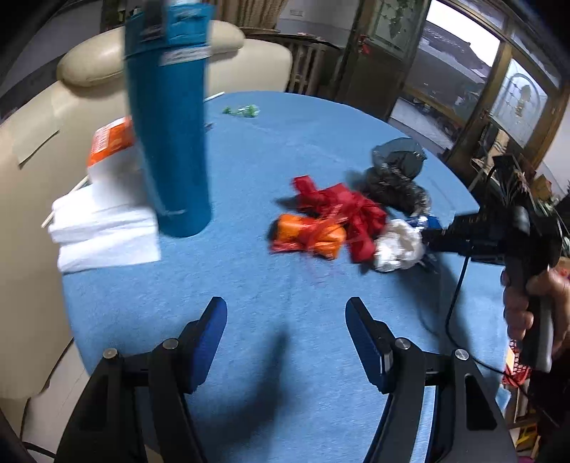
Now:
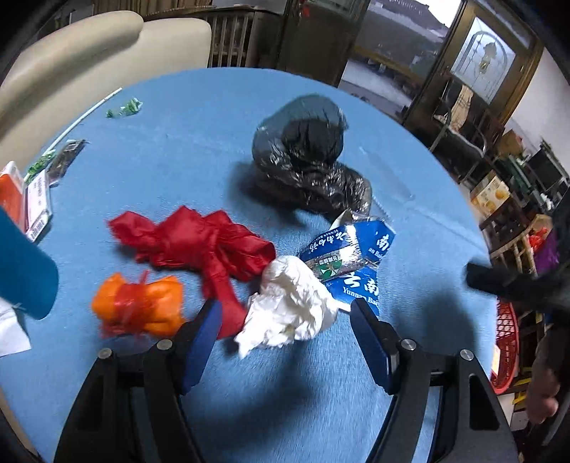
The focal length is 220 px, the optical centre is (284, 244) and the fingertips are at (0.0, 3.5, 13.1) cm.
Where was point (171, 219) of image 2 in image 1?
[335, 187]
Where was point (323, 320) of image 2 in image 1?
[418, 250]
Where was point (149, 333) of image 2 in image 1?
[316, 249]
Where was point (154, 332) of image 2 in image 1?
[320, 249]
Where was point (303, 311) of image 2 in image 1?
[408, 245]
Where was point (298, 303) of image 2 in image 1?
[407, 240]
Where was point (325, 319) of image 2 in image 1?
[419, 250]
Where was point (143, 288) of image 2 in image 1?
[319, 221]
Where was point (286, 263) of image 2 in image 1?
[400, 221]
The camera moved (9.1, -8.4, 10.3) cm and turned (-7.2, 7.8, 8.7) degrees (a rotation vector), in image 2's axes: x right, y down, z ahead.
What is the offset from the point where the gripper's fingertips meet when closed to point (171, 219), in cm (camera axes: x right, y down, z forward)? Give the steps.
In image 1: (335, 187)
Lens distortion: too large to triangulate
Estimated depth ≈ 13.7 cm
Right of the camera ≈ -7.8 cm
Down from the camera ≈ -1.7 cm
From the fingertips = (right, down, depth) - fingertips = (-7.8, -1.7, 13.7) - (0.0, 3.5, 13.1) = (-7.8, -5.2, 0.6) cm
Is that point where the fingertips would close? no
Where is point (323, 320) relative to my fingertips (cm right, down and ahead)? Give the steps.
In image 1: (418, 250)
Lens distortion: significant, but it mostly cancels in the depth
With the camera's turn undone = (418, 250) rotated by (7.2, -7.8, -8.7) degrees = (378, 206)
Disparity in y = 206 - 320 = -114 px
Pixels from centre = 206 - 244 = -38 px
Depth = (focal length · move down - pixels from centre · move ahead) / disparity = (220 · (-8.4) - (-38) · 10.3) / (-114) = (-1848 - (-391.4)) / (-114) = -1456.6 / (-114) = 12.8 cm
Right of the camera ≈ 2.4 cm
Down from the camera ≈ 4.6 cm
From the fingertips = (right, down, depth) - fingertips = (2.4, 4.6, 12.8) - (0.0, 3.5, 13.1) = (2.4, 1.1, -0.3) cm
Is that point where the fingertips would close? maybe
